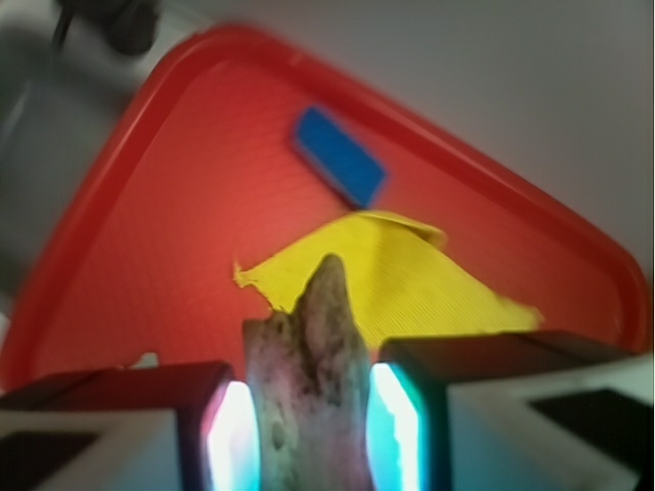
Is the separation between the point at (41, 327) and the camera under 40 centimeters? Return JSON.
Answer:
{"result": true}
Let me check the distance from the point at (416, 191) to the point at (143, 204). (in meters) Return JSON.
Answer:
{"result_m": 0.175}
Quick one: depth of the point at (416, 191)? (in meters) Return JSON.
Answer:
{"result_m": 0.227}
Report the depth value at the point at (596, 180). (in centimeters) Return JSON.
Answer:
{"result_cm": 23.7}
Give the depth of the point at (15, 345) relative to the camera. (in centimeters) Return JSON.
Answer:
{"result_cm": 18.1}
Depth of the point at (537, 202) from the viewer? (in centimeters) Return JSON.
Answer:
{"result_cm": 22.9}
